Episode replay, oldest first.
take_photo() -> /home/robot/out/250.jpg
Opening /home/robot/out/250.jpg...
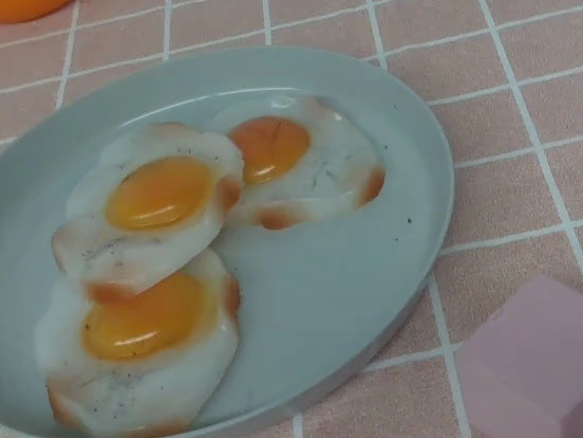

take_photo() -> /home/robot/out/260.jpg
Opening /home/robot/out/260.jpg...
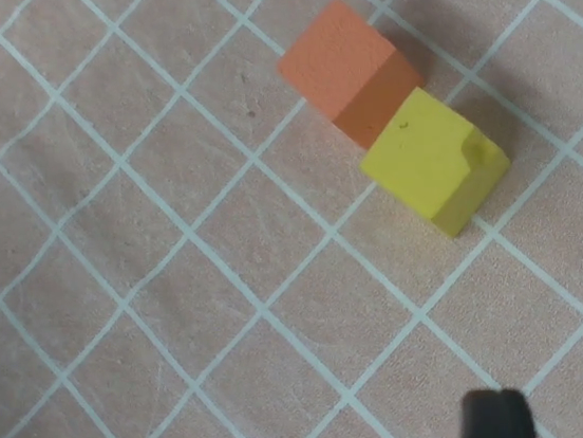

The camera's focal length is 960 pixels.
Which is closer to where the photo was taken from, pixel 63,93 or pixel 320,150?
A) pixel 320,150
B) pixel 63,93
A
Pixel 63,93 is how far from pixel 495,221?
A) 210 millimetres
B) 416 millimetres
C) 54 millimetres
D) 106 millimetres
A
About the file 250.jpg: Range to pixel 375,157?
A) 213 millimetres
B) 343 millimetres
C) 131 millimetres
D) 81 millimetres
B
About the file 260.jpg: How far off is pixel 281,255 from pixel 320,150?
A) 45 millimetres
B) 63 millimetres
A
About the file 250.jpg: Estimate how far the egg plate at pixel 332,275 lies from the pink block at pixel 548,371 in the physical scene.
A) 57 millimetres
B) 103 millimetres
B
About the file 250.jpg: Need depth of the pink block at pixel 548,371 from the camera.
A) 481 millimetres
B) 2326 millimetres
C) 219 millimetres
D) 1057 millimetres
C
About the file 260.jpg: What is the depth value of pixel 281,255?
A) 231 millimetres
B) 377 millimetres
B
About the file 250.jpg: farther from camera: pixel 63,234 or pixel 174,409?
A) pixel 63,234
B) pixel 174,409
A
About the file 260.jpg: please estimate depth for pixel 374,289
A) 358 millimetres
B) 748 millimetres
A
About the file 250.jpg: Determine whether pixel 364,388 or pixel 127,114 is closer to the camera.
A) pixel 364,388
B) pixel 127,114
A
